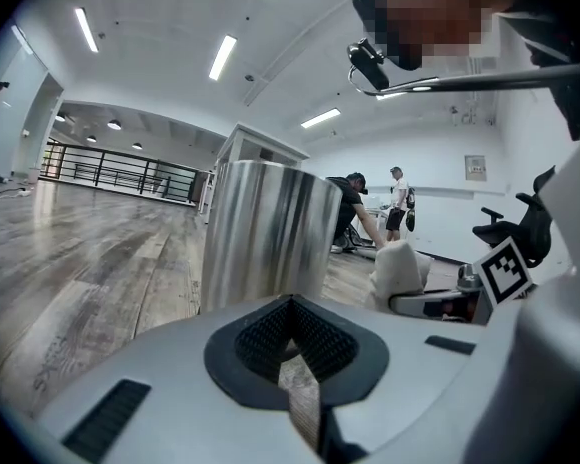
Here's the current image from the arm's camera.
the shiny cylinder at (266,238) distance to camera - 19 centimetres.
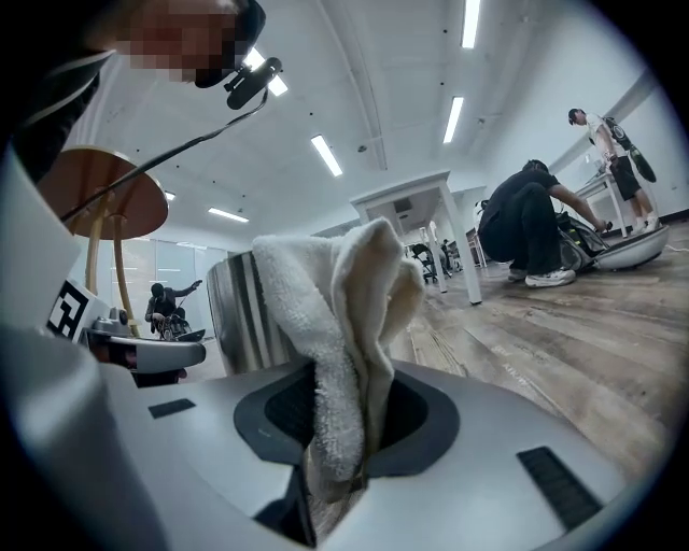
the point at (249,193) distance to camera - 404 centimetres.
